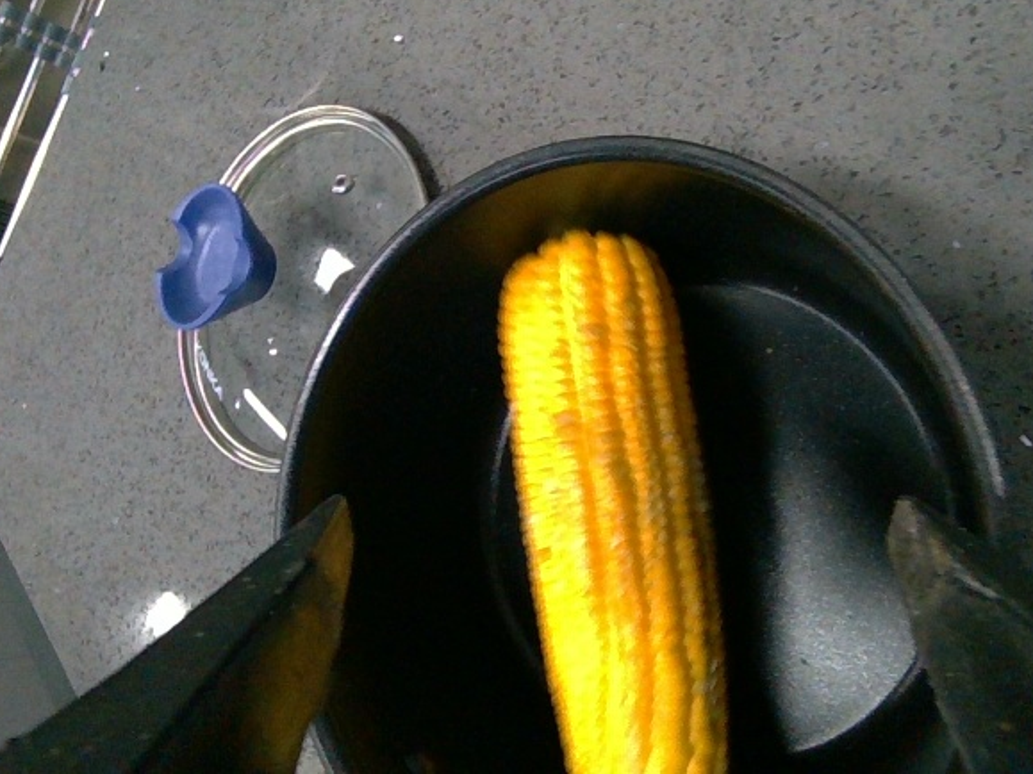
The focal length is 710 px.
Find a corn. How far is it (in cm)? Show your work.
Pixel: (607, 448)
Edge pixels: (521, 521), (705, 494)
Apparent span = √((705 - 521)² + (521 - 494)²) = 186 px
True span ≈ 4.8 cm
Distance from the camera = focal length · true span / apparent span = 710 · 4.8 / 186 = 18.3 cm
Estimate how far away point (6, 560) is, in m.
0.457
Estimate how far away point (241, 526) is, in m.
0.331
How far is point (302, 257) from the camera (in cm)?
33.9
